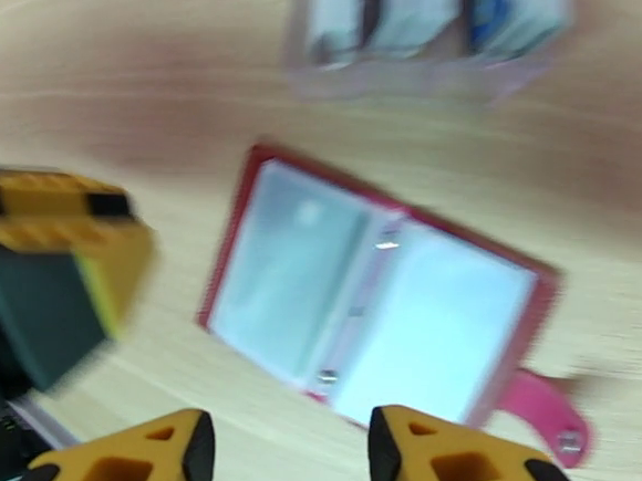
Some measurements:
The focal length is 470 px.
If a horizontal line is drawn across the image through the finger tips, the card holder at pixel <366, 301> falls above it.
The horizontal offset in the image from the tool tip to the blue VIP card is 6.0cm right.
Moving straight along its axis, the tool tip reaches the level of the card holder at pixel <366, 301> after 9.6cm.
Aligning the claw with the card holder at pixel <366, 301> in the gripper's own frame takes 3.3cm right and 4.5cm down.
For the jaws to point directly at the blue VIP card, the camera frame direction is up.
